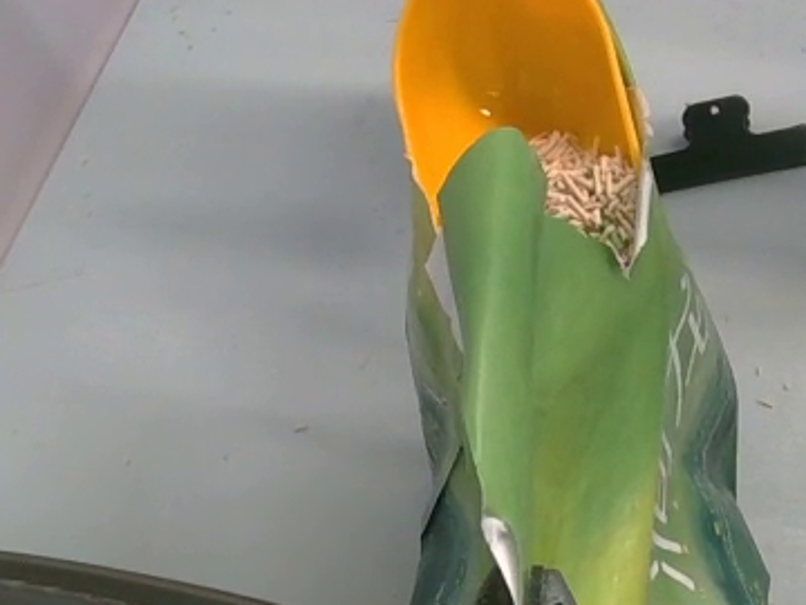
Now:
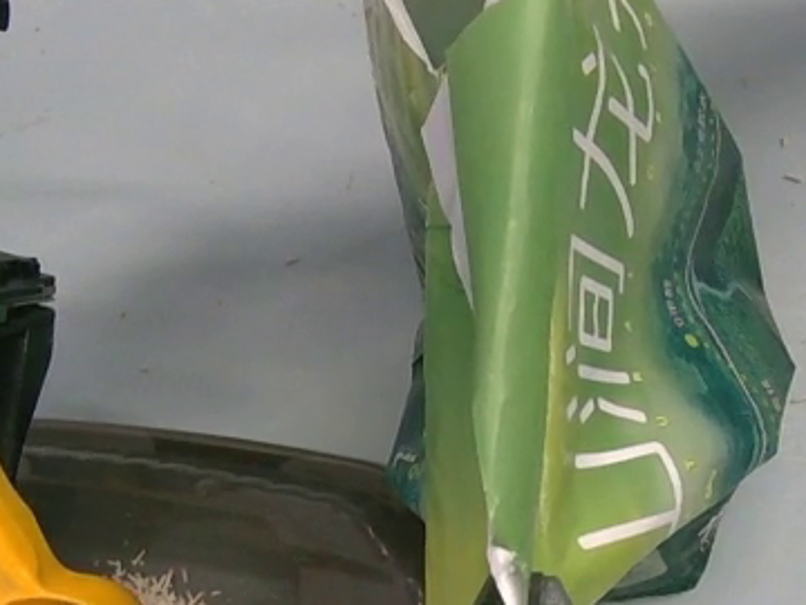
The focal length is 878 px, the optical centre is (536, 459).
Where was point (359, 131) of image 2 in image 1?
[378, 320]
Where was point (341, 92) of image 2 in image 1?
[365, 285]
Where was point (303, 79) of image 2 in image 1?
[331, 269]
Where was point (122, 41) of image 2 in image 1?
[166, 216]
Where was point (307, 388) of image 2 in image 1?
[303, 550]
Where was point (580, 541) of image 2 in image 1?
out of view
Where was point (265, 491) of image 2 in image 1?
out of view
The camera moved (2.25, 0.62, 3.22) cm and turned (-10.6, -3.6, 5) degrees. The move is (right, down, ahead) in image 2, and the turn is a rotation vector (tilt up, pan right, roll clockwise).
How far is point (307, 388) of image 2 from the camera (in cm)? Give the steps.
Match in image 1: (303, 550)
Lens distortion: small
Corrected for the turn = (303, 550) rotated by (10.6, 3.6, -5) degrees = (364, 404)
Parallax in x = 364 - 307 = 57 px
Pixels from centre = 364 - 536 = -172 px
Depth = (focal length * move right - pixels from centre * move ahead) / parallax = (878 * 2.25 - (-172) * 3.22) / 57 = (1975.5 - (-553.84)) / 57 = 2529.34 / 57 = 44.4 cm
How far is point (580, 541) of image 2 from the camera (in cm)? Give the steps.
Match in image 1: out of view, so can't triangulate
Depth by eye ~ 18.6 cm
